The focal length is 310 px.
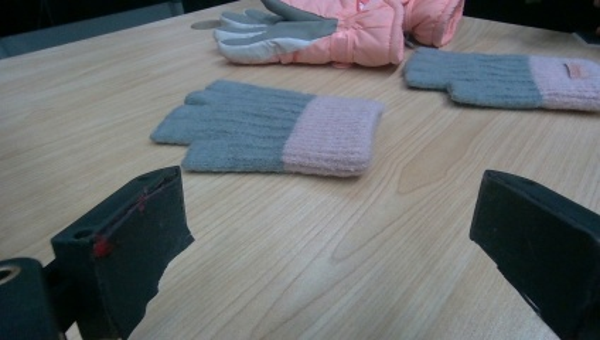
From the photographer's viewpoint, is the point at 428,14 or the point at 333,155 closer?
the point at 333,155

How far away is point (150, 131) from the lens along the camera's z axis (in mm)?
236

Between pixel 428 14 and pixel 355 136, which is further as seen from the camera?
pixel 428 14

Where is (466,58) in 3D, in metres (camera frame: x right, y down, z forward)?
(0.158, -0.106, 0.291)

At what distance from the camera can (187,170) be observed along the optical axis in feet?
0.648

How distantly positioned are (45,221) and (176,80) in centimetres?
18.3

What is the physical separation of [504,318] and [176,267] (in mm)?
142

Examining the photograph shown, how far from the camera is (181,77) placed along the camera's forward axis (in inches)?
12.22

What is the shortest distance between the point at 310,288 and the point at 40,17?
1683 millimetres

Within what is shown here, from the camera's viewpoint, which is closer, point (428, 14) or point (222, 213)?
point (222, 213)

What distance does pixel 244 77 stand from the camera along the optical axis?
0.998 ft

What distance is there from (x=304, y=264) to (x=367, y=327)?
1.48 inches

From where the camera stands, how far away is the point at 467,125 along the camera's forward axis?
0.741 ft

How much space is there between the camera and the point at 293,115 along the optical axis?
220 millimetres

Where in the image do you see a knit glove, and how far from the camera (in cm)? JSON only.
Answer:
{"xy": [269, 129], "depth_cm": 21.1}

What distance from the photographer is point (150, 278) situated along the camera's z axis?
0.076 meters

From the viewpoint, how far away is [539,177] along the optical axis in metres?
0.181

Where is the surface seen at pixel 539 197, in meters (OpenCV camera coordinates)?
(0.056, 0.006, 0.071)
